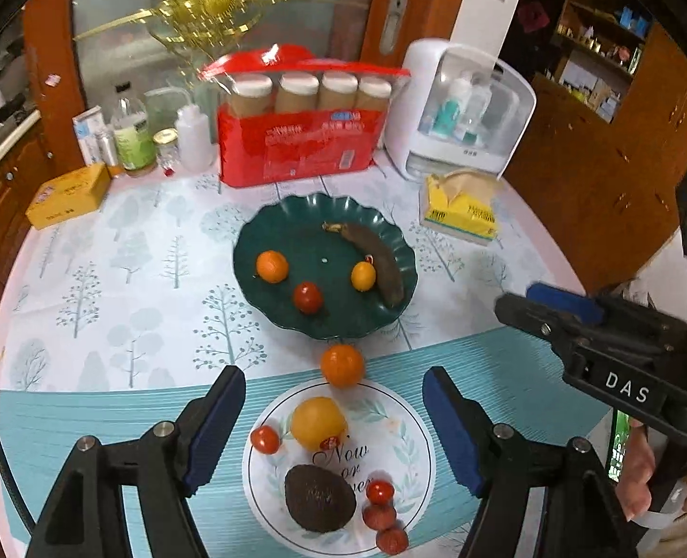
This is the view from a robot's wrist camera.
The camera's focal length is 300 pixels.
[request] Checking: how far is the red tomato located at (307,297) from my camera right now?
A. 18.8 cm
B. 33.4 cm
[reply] B.
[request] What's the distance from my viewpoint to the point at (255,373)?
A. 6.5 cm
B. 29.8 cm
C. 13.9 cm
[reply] B.
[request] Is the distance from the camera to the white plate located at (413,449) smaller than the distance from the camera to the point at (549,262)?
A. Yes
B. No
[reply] A.
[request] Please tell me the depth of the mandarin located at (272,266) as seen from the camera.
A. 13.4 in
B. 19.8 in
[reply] A.
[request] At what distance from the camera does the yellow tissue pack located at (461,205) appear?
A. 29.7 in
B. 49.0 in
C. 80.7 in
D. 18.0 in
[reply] D.
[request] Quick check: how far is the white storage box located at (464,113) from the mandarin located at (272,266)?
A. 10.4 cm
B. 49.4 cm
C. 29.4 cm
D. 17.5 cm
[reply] B.
